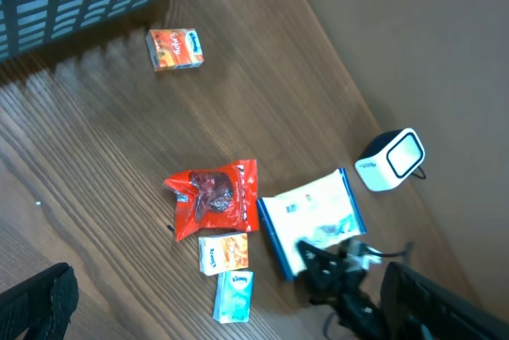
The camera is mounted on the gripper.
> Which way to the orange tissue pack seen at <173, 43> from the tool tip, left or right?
left
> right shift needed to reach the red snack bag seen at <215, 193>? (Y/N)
N
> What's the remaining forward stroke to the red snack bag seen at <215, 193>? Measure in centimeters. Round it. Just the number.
30
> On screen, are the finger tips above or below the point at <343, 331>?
above
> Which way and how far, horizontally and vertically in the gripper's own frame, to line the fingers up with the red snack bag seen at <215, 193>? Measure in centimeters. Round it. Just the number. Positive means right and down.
(-2, 14)
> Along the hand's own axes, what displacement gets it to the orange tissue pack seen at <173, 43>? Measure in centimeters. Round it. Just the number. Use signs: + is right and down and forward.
(-8, -4, 40)
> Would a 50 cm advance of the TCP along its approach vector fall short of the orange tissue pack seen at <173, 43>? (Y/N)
N
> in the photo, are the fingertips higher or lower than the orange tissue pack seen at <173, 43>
lower
